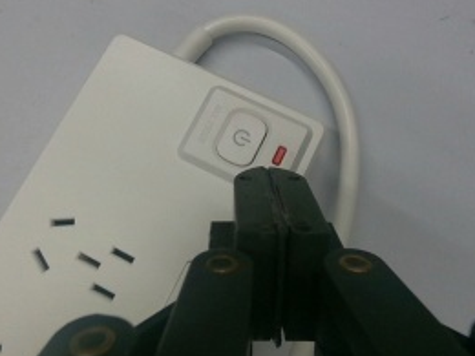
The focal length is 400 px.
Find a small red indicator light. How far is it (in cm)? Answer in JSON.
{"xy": [282, 150], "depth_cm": 13.3}
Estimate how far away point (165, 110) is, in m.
0.139
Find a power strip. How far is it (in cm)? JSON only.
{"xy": [99, 236], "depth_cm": 13.0}
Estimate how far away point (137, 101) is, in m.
0.140
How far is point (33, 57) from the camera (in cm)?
17.2
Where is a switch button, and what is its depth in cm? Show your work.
Location: (243, 134)
Edge pixels: (229, 161), (252, 116)
Apparent size = √((252 − 229)² + (161 − 116)²) = 51 px
Real size ≈ 1.8 cm
Depth = focal length × real size ÷ apparent size = 400 × 1.8 ÷ 51 = 14.1 cm
